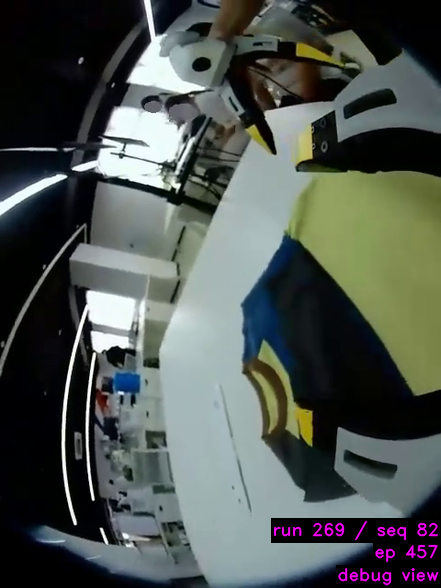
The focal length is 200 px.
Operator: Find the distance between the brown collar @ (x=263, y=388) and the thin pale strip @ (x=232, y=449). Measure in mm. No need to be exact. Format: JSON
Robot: {"result_mm": 162}
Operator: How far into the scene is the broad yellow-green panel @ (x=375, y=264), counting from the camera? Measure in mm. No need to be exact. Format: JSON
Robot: {"result_mm": 141}
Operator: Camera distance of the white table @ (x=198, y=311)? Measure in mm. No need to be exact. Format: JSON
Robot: {"result_mm": 566}
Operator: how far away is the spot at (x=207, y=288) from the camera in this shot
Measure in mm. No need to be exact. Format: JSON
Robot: {"result_mm": 534}
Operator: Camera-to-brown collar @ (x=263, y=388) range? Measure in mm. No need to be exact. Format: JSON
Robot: {"result_mm": 247}
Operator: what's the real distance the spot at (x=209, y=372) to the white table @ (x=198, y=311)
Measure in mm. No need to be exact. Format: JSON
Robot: {"result_mm": 195}
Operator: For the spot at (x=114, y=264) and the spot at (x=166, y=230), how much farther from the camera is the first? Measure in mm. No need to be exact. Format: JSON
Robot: {"result_mm": 1837}
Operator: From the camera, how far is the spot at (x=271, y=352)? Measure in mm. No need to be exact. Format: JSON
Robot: {"result_mm": 252}
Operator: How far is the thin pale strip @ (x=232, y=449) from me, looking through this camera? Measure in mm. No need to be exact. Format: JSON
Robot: {"result_mm": 266}
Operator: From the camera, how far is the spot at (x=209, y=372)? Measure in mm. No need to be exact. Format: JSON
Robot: {"result_mm": 424}
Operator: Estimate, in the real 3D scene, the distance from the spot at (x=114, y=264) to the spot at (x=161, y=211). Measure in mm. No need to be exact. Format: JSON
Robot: {"result_mm": 1732}
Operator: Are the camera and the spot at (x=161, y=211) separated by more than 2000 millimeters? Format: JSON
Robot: {"result": true}
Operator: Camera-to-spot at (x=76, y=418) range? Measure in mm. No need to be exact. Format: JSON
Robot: {"result_mm": 3797}
